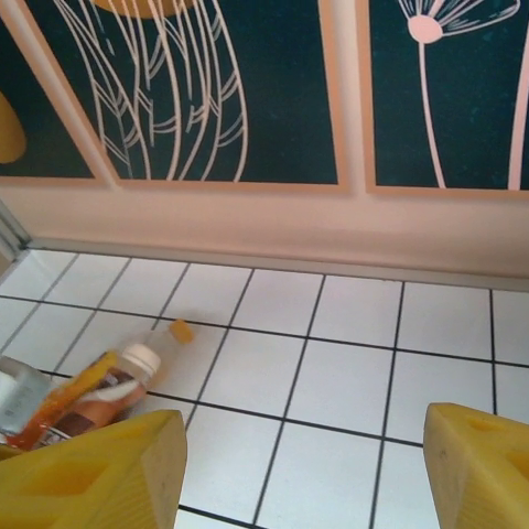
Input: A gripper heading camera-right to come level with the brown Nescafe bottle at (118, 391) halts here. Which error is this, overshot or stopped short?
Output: overshot
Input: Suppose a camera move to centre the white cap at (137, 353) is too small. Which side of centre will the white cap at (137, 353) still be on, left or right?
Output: left
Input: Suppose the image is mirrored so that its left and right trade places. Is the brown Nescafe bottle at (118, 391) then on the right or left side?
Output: right
